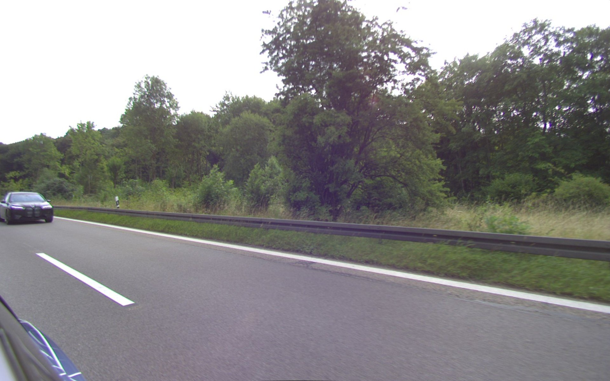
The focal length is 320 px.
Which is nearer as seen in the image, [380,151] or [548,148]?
[380,151]

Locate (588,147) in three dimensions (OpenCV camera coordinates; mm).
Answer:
(25777, -3665, 28327)

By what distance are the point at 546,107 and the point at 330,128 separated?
2953cm

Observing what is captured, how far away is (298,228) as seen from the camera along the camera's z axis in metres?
8.73

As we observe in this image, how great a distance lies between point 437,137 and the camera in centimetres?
1010

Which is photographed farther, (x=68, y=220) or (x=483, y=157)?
(x=483, y=157)

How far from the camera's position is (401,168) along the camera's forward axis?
1236 centimetres

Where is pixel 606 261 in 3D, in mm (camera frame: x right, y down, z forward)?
(4779, 1100, 4947)

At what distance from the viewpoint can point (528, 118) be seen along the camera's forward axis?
31.3 m

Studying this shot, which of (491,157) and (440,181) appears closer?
(440,181)

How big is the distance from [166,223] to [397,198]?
30.0ft

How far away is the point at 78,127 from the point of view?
6458 cm

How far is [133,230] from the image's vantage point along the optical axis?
13346mm

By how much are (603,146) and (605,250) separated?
104 feet

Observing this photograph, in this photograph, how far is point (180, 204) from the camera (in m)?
18.9

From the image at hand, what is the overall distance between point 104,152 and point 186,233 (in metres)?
69.5

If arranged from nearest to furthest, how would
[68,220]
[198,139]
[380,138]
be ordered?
1. [380,138]
2. [68,220]
3. [198,139]

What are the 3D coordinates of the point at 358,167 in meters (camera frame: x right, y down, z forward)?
(2.10, -0.78, 11.49)

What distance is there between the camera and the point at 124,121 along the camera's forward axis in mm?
58340

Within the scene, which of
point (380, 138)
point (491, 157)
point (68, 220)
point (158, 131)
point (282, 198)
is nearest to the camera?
point (380, 138)

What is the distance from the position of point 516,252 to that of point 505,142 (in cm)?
3223

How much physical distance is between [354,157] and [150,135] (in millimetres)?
49102

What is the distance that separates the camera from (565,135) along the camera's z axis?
28.3m
